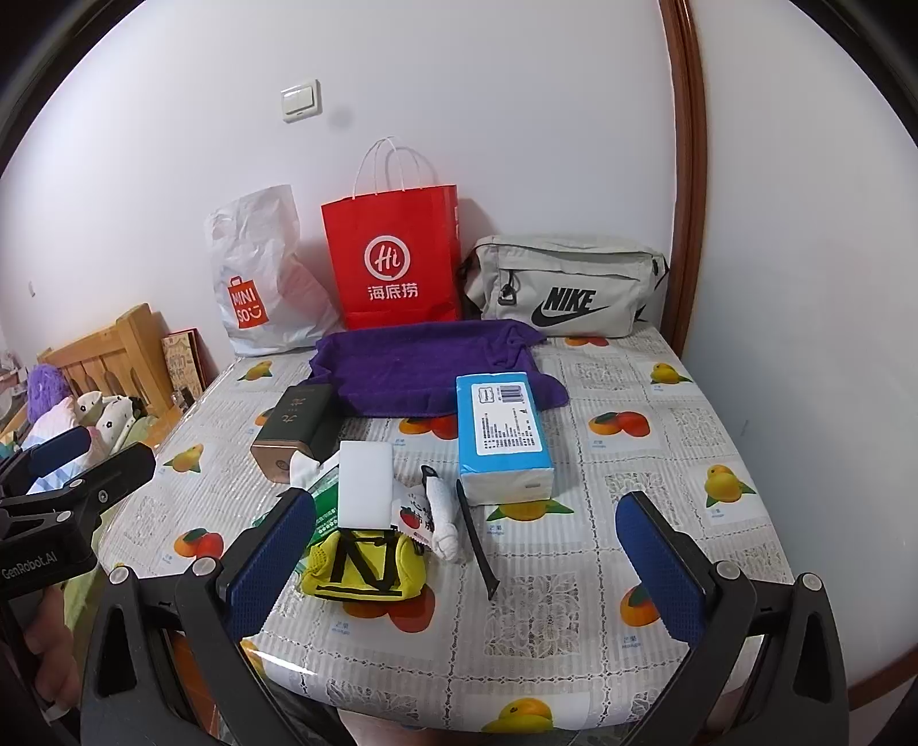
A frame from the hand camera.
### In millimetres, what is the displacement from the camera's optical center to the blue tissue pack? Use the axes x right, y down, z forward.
(36, 68, 328)

